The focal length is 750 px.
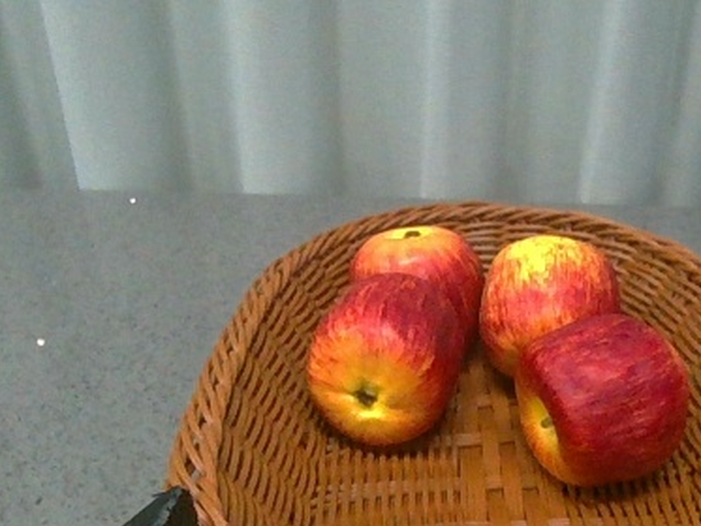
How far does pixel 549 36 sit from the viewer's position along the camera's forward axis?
0.640m

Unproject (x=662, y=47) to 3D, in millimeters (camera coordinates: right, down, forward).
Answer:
(260, -179, 619)

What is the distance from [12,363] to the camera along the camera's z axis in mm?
436

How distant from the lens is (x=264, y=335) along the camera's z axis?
0.338 metres

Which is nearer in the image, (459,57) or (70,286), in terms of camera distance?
(70,286)

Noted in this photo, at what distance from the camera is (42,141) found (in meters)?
0.742

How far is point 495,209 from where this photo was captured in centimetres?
45.1

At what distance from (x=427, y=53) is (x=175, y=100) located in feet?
0.775

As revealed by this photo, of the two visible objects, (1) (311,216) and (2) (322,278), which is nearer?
(2) (322,278)

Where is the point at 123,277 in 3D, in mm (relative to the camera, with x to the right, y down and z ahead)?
(-155, 11, 536)

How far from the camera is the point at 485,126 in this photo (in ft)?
2.181

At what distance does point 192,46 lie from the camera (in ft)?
2.241

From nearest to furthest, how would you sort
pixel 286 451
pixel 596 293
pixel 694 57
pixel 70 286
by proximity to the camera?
pixel 286 451
pixel 596 293
pixel 70 286
pixel 694 57

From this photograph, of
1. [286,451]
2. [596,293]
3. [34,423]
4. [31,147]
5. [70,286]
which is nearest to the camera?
[286,451]

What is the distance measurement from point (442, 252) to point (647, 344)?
4.79 inches

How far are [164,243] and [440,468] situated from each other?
0.342 meters

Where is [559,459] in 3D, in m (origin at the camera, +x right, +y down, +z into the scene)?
(0.083, 0.078, 0.287)

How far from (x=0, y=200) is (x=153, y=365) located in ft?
1.123

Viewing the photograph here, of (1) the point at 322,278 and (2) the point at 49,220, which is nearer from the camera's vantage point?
(1) the point at 322,278

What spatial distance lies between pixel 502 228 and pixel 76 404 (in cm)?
25.5

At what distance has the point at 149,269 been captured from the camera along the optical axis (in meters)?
0.548

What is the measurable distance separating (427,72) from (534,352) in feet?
1.275

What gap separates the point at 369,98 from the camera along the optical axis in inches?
26.84
